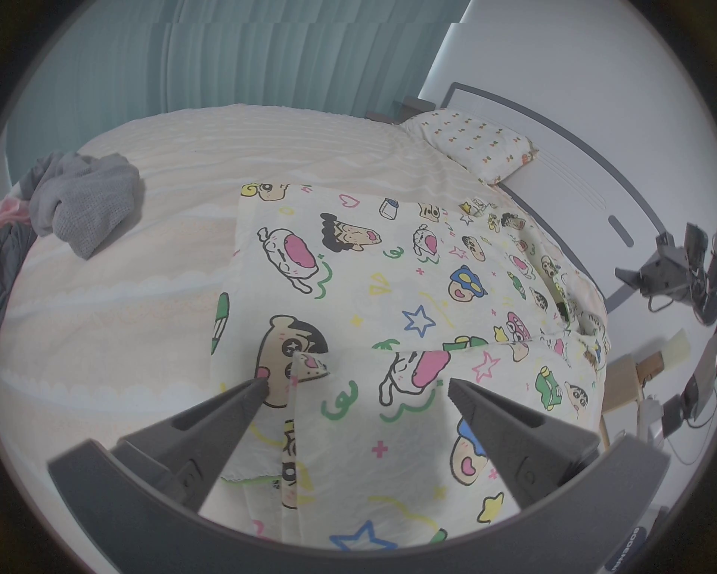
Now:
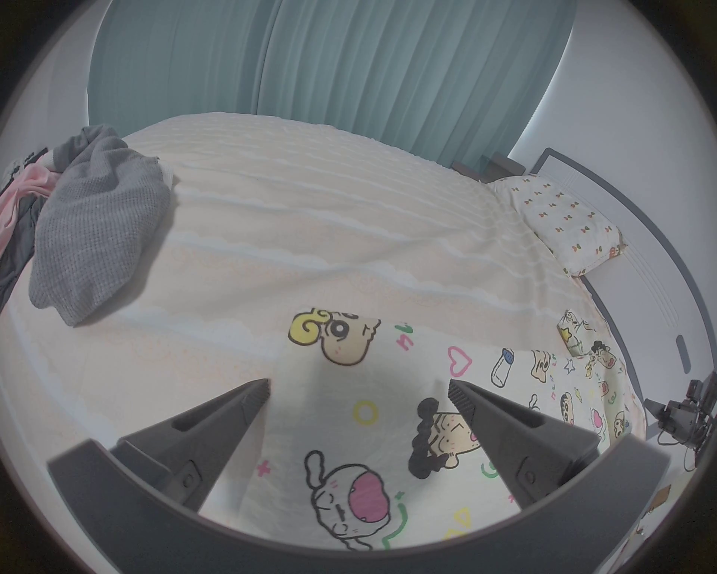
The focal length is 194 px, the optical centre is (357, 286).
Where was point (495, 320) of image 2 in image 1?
[385, 192]
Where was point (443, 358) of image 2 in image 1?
[336, 199]
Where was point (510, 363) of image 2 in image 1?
[395, 207]
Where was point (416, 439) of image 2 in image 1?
[325, 231]
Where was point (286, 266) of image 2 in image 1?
[232, 183]
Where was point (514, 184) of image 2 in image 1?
[424, 119]
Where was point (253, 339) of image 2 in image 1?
[221, 211]
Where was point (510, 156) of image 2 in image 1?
[420, 96]
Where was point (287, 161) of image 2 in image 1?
[212, 137]
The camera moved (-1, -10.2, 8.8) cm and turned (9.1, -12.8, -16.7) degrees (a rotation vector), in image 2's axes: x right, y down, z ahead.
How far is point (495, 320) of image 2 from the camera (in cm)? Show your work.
In image 1: (385, 192)
Lens distortion: too large to triangulate
Estimated depth: about 16.8 cm
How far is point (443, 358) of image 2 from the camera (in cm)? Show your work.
In image 1: (336, 199)
Lens distortion: too large to triangulate
Estimated depth: about 11.4 cm
